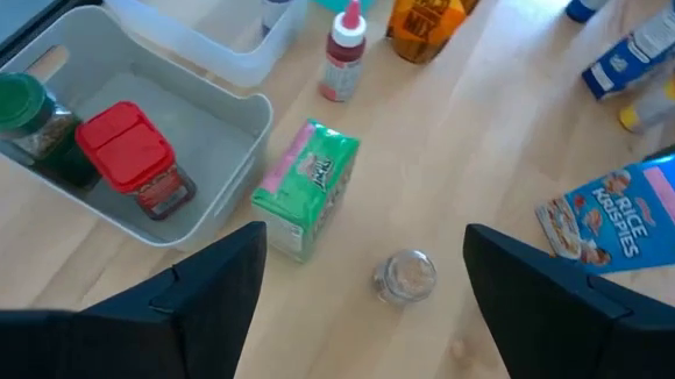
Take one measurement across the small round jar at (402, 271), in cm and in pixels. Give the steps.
Physical size ~ 3.9 cm
Edge pixels: (396, 253), (413, 302)
Apparent size = sqrt((413 - 396)**2 + (302 - 253)**2) = 52 px
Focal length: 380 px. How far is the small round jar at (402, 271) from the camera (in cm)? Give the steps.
Depth = focal length * physical size / apparent size = 380 * 3.9 / 52 = 28.5 cm
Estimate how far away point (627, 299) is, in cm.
6.3
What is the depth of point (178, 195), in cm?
31.6
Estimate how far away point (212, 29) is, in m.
0.414
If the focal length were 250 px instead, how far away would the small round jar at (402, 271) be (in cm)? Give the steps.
Depth = focal length * physical size / apparent size = 250 * 3.9 / 52 = 18.8 cm
